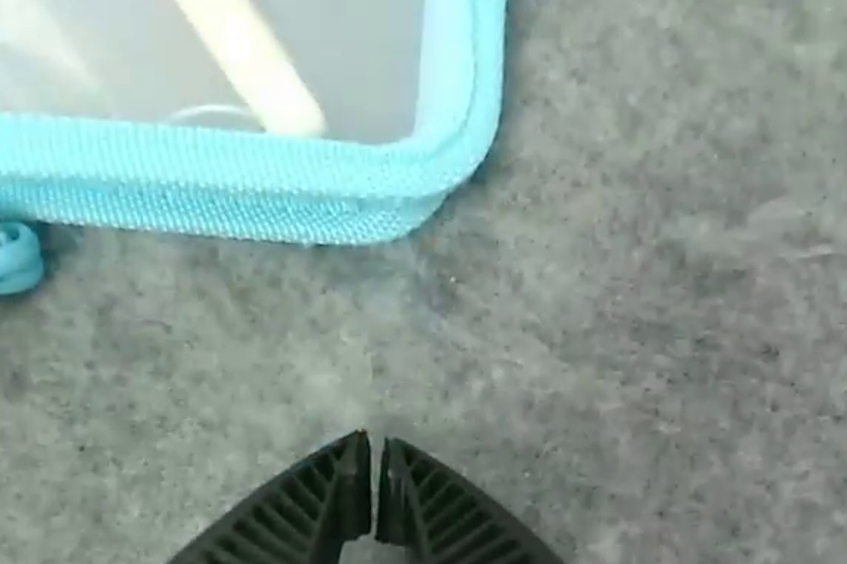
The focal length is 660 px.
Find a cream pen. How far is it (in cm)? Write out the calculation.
Position in the image: (243, 61)
Edge pixels: (227, 77), (278, 43)
Span in the image = sqrt((278 - 227)**2 + (77 - 43)**2) = 61 px
Physical span ~ 1.3 cm
Distance = focal length * physical span / span in the image = 660 * 1.3 / 61 = 14.1 cm
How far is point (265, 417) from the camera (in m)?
0.136
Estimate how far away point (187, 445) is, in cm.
13.4
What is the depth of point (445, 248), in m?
0.142
